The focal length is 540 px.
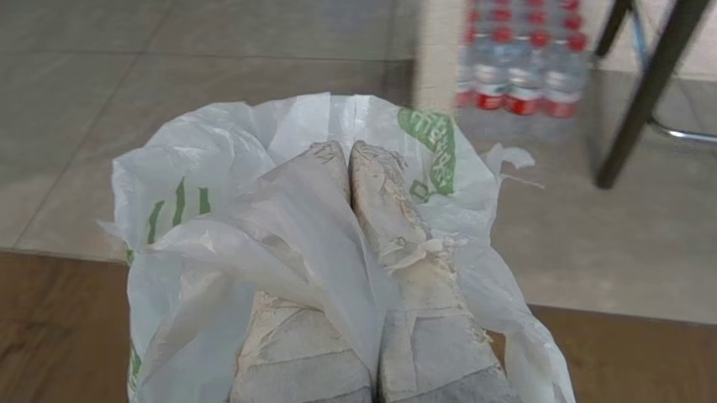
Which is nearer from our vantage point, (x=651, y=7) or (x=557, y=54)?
(x=557, y=54)

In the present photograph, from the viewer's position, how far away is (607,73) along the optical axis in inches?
47.87

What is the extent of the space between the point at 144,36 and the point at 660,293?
48.80 inches

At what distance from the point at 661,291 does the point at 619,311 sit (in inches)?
3.03

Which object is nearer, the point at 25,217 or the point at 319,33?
the point at 25,217

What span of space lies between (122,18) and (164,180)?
139.4 centimetres

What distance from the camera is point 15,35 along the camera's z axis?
1.35 meters

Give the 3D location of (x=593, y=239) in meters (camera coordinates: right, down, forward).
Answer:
(0.371, 0.061, 0.914)

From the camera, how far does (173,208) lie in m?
0.22

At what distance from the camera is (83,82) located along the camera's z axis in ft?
3.96

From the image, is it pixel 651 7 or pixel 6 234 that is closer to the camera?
pixel 6 234

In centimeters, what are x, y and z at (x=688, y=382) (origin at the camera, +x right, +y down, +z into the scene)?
(42.8, 23.7, 76.2)

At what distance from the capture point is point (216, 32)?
1345 mm

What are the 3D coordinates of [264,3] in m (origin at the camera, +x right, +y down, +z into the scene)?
(-0.259, -0.535, 1.442)

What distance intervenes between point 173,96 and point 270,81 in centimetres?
21.8

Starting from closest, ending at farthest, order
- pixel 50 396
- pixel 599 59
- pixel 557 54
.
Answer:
1. pixel 50 396
2. pixel 557 54
3. pixel 599 59

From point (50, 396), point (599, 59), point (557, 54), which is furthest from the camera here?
point (599, 59)

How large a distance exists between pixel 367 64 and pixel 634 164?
575mm

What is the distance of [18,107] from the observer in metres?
1.15

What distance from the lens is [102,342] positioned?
774mm

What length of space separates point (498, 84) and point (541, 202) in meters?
0.22

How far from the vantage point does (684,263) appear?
88.6 centimetres

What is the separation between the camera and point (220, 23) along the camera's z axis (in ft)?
4.52
